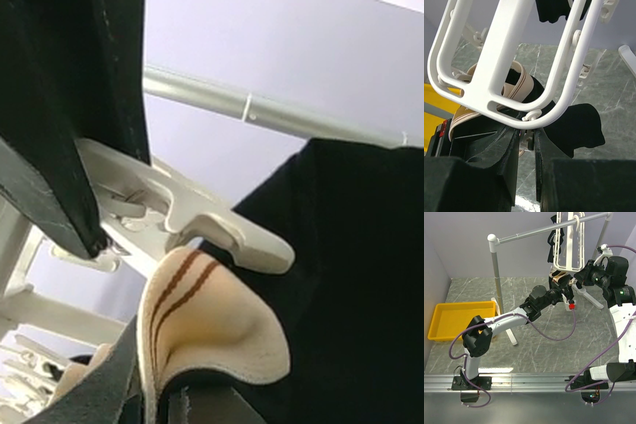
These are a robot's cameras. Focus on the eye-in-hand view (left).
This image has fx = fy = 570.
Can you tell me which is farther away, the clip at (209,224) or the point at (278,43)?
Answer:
the point at (278,43)
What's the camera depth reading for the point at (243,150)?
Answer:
56.6 cm
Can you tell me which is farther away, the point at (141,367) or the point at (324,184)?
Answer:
the point at (324,184)
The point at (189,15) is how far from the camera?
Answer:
59.1 cm
